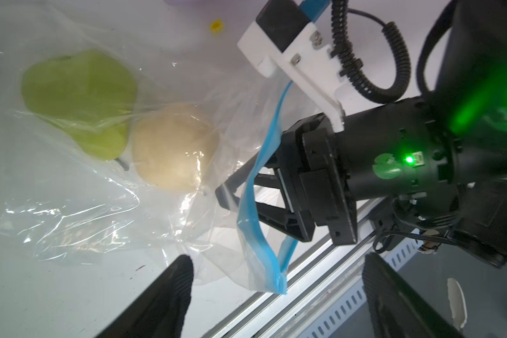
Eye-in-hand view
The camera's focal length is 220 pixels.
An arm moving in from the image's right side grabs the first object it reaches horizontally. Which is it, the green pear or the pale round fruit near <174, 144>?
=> the pale round fruit
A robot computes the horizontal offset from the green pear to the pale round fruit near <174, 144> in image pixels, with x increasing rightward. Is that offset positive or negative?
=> positive
